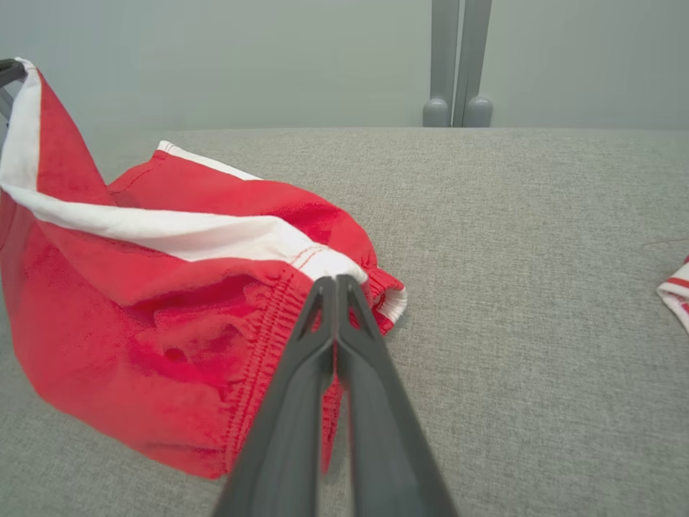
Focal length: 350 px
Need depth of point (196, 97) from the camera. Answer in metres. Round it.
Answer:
Its depth is about 0.67 metres.
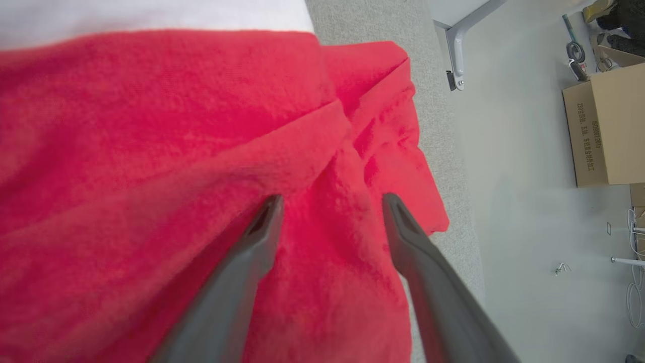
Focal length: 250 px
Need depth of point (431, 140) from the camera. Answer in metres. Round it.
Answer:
Its depth is about 0.21 metres.
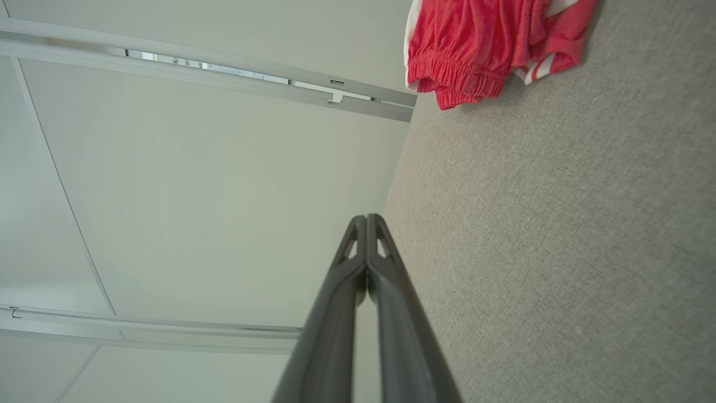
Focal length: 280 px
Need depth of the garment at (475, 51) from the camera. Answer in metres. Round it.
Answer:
Its depth is about 0.17 metres.
